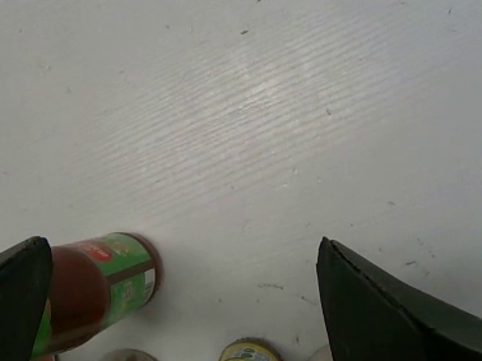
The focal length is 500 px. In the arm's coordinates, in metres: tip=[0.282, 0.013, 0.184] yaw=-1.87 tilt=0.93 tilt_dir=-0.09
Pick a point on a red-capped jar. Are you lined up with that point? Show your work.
Red-capped jar: at (106, 277)
Going straight down, the gripper lands at: (268, 225)
Error right in the picture ≈ -0.072 m
Error up in the picture ≈ -0.025 m
Picture right, in the arm's axes = (cos(yaw), sin(yaw)) = (cos(-1.87), sin(-1.87)) = (-0.295, -0.956)
Picture up, in the arm's axes = (-sin(yaw), cos(yaw)) = (0.956, -0.295)
Move = error right × picture right + error up × picture up = -0.072 × (-0.295, -0.956) + (-0.025) × (0.956, -0.295) = (-0.003, 0.076) m
New position = tip + move = (0.282, 0.013) + (-0.003, 0.076) = (0.279, 0.089) m
Distance to move = √((-0.003)² + 0.076²) = 0.076 m
Lined up (within 0.02 m)? 0.076 ≥ 0.02, so no
